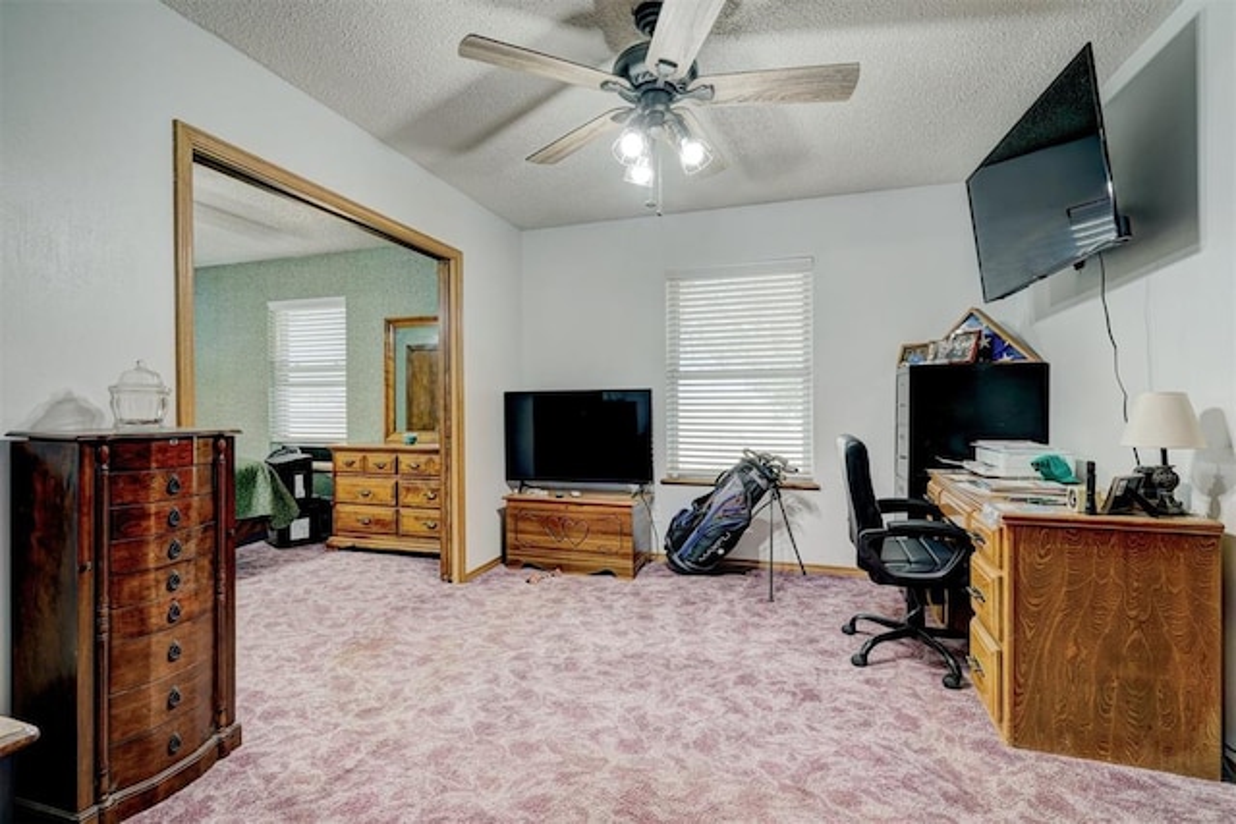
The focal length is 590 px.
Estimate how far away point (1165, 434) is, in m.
1.777
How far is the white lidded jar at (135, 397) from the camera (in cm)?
186.9
